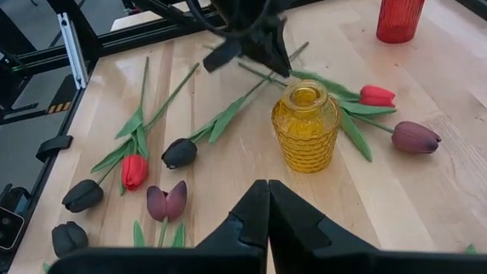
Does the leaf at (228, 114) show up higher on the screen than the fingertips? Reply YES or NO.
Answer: YES
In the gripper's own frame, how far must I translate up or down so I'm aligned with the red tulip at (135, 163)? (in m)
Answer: 0.095 metres down
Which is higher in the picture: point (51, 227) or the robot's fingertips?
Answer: The robot's fingertips
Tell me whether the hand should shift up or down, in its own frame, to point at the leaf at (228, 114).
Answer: Down
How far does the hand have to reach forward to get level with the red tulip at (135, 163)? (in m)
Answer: About 0.227 metres
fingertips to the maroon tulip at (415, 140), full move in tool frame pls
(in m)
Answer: 0.178 metres right / 0.049 metres down / 0.187 metres forward
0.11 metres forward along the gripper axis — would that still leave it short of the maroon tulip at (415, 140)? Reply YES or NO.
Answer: YES
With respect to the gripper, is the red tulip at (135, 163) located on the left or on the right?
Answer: Left
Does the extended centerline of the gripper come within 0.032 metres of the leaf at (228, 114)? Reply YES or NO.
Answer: NO
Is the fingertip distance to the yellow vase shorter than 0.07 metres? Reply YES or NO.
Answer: NO
